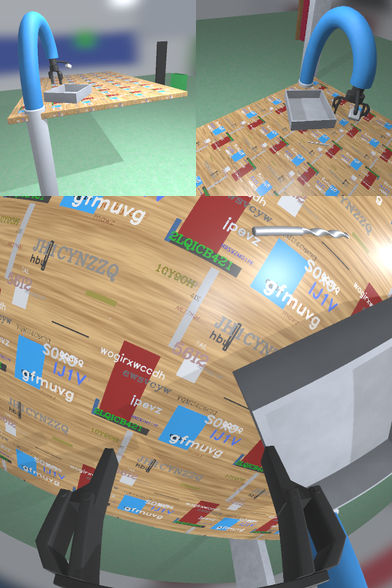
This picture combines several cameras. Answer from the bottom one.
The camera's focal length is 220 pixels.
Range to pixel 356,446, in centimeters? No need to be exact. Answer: 23 cm.
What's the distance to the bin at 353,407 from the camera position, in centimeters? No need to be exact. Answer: 20 cm.
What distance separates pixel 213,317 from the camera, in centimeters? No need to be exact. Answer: 15 cm.
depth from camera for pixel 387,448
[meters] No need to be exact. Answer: 0.23 m.
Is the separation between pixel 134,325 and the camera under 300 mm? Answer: Yes.
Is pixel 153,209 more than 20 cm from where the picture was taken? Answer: No.
